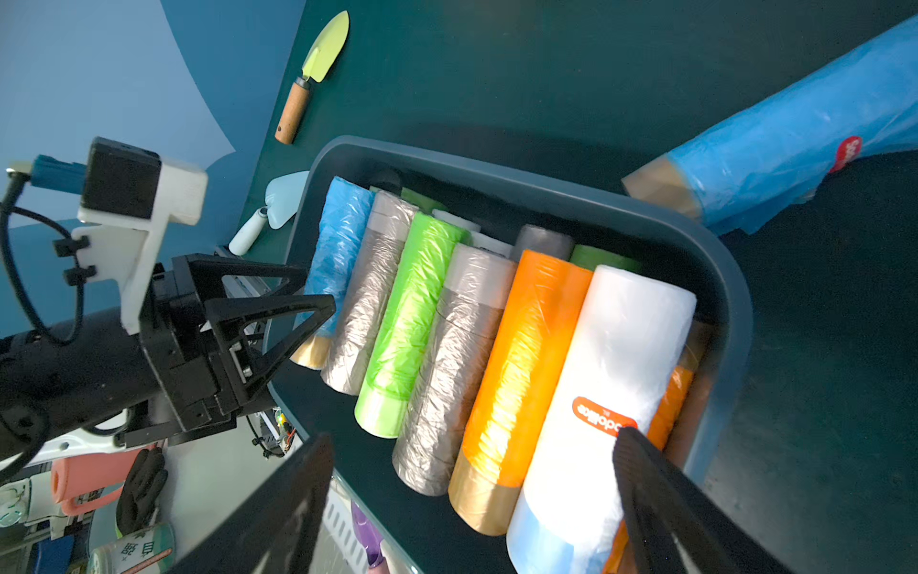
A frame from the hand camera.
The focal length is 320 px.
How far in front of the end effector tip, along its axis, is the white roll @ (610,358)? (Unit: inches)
2.1 in.
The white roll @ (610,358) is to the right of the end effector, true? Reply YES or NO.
YES.
